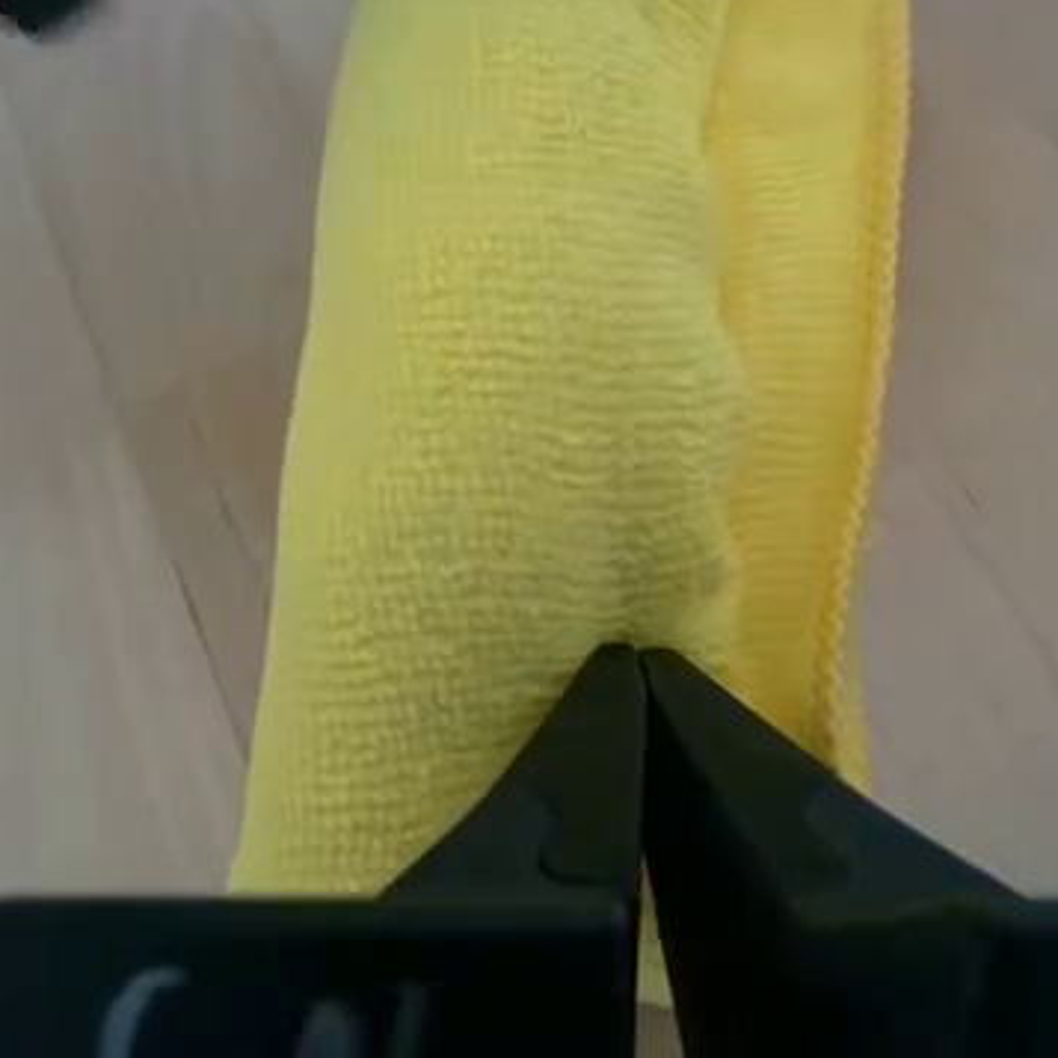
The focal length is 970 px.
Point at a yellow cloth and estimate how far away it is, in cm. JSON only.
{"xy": [585, 407], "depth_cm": 10.1}
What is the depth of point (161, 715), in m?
0.121
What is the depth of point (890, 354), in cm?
12.6
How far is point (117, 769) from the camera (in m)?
0.119
